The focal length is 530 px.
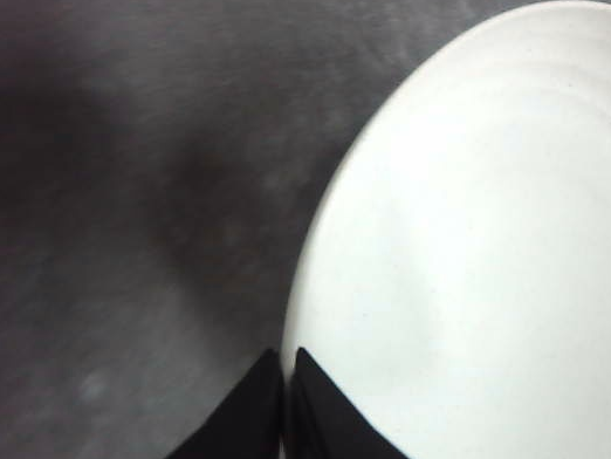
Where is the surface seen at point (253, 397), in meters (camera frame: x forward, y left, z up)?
(0.097, 0.010, -0.031)

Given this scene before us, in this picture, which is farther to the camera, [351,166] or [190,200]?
[190,200]

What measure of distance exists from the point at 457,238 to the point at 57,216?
17.1cm

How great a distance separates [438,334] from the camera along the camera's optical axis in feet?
0.50

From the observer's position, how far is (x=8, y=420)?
20.5 centimetres

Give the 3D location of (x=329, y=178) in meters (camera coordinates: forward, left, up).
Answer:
(0.297, -0.013, 0.028)

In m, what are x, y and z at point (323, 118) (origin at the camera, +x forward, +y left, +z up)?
(0.305, -0.010, 0.063)

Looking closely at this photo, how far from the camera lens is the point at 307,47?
1.024 feet

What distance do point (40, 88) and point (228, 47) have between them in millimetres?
99

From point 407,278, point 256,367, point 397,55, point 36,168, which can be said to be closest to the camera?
point 256,367

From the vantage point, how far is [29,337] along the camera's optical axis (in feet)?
0.70

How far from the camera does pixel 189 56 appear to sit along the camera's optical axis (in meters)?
0.28

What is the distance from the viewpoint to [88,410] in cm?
21.8

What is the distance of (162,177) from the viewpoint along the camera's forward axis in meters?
0.26

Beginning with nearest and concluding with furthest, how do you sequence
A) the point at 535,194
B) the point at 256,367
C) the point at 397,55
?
1. the point at 256,367
2. the point at 535,194
3. the point at 397,55

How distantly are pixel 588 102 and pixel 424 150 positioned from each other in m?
0.07

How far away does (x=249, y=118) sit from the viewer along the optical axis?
0.933 ft

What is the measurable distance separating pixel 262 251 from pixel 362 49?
147mm

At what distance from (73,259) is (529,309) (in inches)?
7.15

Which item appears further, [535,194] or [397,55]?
[397,55]

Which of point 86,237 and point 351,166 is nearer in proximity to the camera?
point 351,166

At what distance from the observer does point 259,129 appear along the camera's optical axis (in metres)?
0.29

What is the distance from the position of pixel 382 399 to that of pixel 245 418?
6.4 centimetres
